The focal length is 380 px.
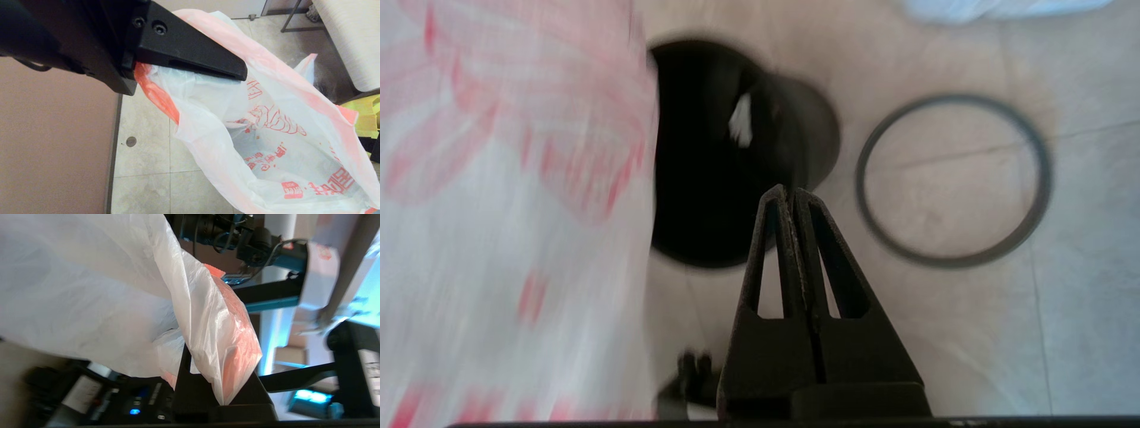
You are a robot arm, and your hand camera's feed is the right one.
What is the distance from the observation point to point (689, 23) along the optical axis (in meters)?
0.634

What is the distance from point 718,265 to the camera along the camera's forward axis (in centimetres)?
41.7

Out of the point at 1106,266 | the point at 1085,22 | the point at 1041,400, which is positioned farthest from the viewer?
the point at 1041,400

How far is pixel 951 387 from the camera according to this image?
627mm

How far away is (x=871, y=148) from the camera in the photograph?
1.876 ft

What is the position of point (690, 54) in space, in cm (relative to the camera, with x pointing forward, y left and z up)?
(39.6, 7.4, 16.6)

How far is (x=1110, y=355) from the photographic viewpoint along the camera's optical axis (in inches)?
20.32

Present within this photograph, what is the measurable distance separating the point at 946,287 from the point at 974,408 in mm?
221

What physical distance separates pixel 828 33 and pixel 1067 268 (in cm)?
46.6

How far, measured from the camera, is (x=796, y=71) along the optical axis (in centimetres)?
59.0

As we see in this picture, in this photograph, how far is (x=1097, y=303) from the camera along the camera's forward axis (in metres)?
0.506

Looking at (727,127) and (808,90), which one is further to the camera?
(727,127)

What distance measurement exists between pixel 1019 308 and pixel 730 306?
1.635 ft

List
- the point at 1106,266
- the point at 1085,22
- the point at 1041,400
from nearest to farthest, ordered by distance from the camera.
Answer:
the point at 1085,22, the point at 1106,266, the point at 1041,400

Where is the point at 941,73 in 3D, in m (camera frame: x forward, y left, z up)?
(0.507, -0.241, 0.188)

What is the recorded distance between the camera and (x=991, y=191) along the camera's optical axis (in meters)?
0.523

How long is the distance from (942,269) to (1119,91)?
304 millimetres

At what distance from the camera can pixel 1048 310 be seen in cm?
53.3

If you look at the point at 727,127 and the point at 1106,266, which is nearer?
the point at 1106,266

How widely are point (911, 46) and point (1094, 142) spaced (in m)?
0.254

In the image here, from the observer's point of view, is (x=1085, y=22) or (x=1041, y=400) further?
(x=1041, y=400)

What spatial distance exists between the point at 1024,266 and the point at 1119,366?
0.184 m

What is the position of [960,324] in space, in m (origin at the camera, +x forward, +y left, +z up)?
(0.592, -0.314, -0.173)
